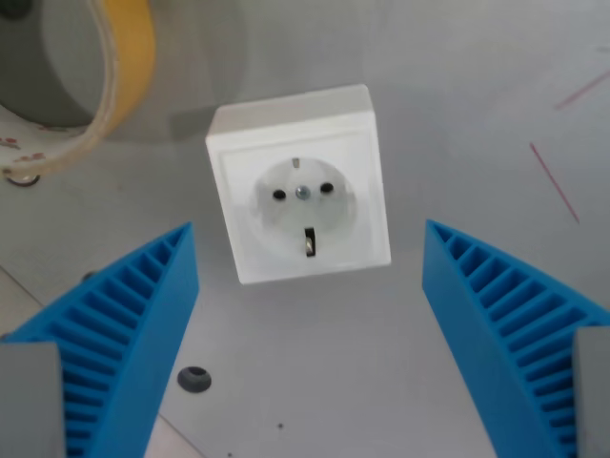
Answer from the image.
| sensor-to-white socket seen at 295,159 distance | 21.5 cm |
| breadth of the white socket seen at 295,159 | 6.0 cm |
